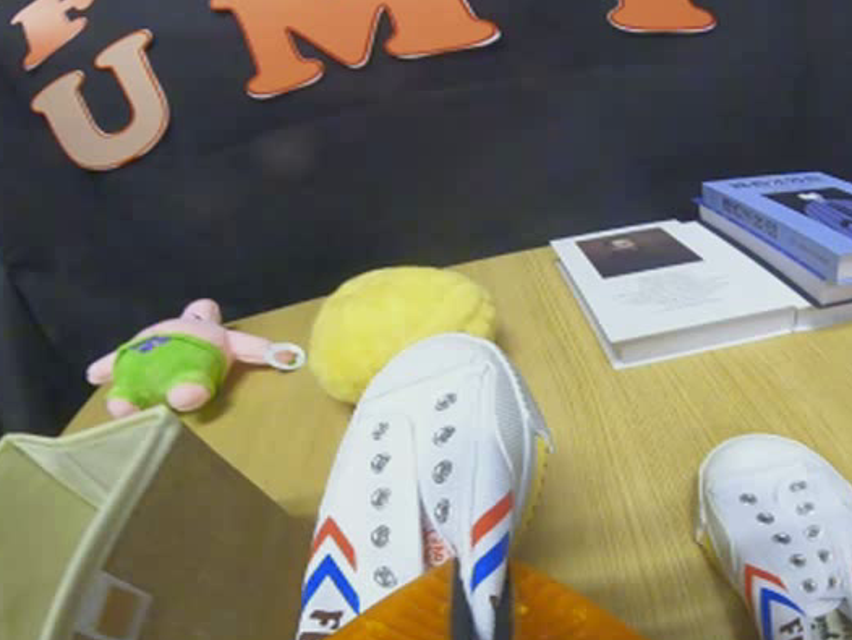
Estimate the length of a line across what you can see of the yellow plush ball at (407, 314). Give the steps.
Physical size: about 15.1 cm
Endpoints: (310, 360), (474, 283)
Size in pixels = sqrt((474 - 310)^2 + (360 - 283)^2) = 181 px
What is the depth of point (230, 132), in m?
0.644
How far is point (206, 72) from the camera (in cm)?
57.6
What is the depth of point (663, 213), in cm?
76.2
